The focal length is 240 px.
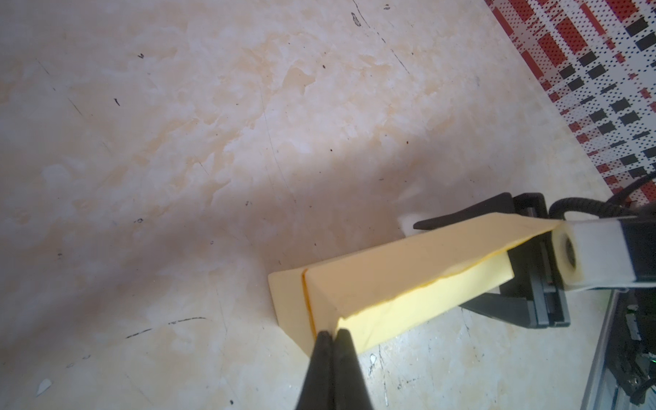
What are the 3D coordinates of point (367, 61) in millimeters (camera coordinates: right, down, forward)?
(53, -178, 325)

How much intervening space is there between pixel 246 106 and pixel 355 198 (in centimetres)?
13.9

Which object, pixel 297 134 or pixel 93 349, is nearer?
pixel 93 349

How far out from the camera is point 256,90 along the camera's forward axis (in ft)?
0.83

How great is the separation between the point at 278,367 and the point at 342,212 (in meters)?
0.14

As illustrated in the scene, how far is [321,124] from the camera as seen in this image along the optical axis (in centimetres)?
27.0

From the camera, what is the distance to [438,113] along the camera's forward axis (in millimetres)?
351

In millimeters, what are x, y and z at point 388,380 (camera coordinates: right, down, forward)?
(55, 149, 221)

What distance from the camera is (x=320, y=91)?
282 mm

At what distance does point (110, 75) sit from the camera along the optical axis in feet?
0.67

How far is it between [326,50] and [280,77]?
0.253 ft

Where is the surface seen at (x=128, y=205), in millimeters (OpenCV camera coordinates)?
(-149, 0, 186)

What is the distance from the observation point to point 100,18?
215mm

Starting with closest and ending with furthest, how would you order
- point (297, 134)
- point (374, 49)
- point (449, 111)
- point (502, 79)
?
point (297, 134) → point (374, 49) → point (449, 111) → point (502, 79)

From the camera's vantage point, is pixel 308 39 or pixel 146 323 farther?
pixel 308 39

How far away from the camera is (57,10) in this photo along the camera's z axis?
20.4 cm

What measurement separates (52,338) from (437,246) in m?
0.24

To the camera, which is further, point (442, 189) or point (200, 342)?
point (442, 189)

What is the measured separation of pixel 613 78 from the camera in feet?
1.55

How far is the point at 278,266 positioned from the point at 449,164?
10.20 inches

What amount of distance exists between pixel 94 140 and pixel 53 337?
0.415 feet

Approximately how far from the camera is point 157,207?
192 mm

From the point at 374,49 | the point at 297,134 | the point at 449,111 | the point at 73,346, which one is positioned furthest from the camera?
the point at 449,111
